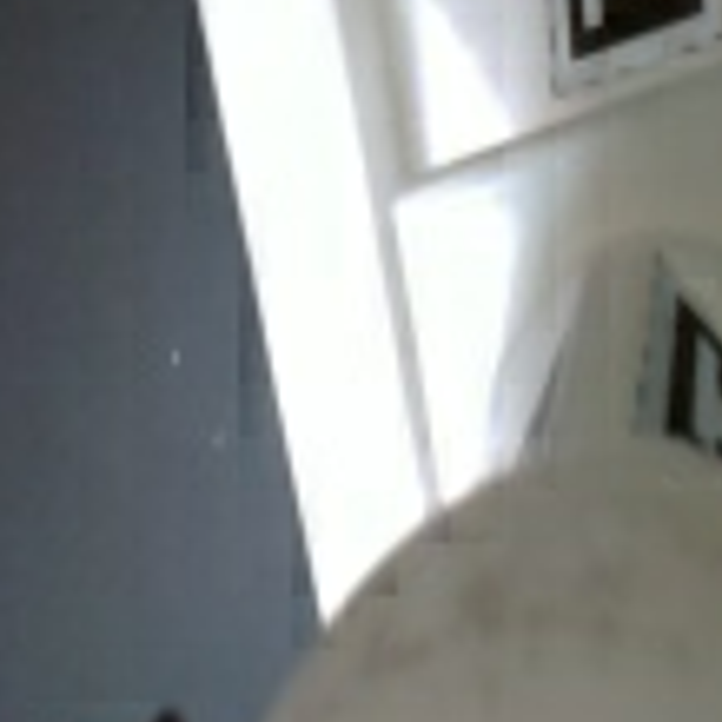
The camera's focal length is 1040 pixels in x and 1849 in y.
Tell me if the spot at x=645, y=56 is nearer to the camera than 40 cm.
[A] No [B] Yes
-> B
depth of the spot at x=619, y=645
[A] 6 cm [B] 10 cm [C] 15 cm [D] 4 cm
-> A
Please report the distance between the lens and the spot at x=3, y=705.
[A] 24 cm [B] 47 cm
-> A
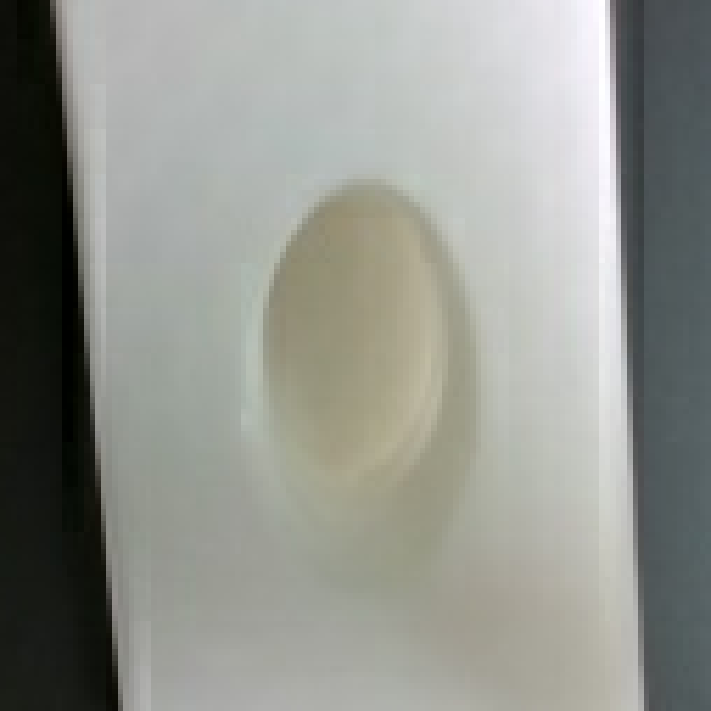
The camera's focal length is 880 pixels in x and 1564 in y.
Tell me if the spot at x=187, y=685 is nearer to the camera than 4 cm.
[A] No [B] Yes
-> A
depth of the spot at x=19, y=557
[A] 73 cm [B] 16 cm [C] 34 cm [D] 159 cm
-> B
Please report the distance between the lens and the spot at x=579, y=209.
[A] 28 cm [B] 47 cm [C] 10 cm [D] 16 cm
-> C
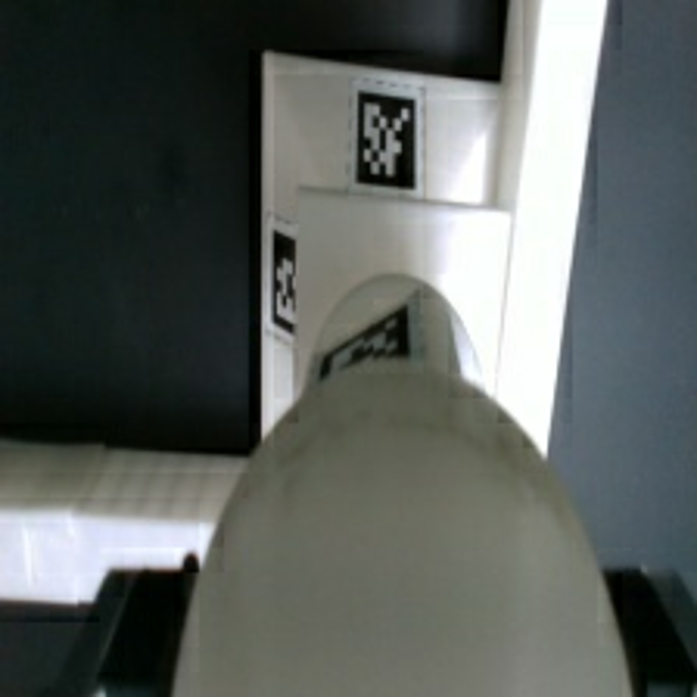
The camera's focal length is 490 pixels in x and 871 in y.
Tell me if the spot at x=76, y=536 is nearer to the camera than 7 cm.
[A] Yes [B] No
-> B
depth of the spot at x=241, y=290
[A] 6 cm [B] 10 cm [C] 19 cm
-> C
Please report the distance between the lens and the spot at x=483, y=312.
[A] 13 cm [B] 35 cm [C] 22 cm [D] 8 cm
-> A
